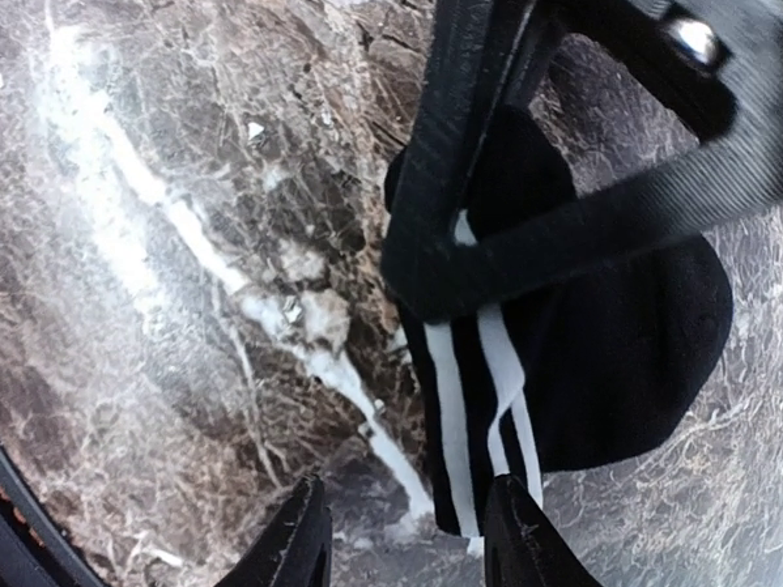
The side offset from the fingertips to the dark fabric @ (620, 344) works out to 6.5 cm to the right.
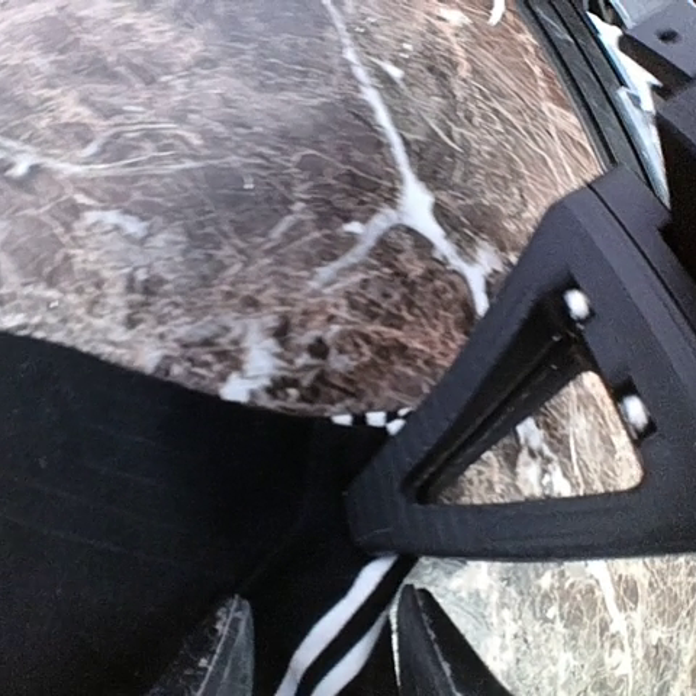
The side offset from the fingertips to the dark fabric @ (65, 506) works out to 5.2 cm to the left.
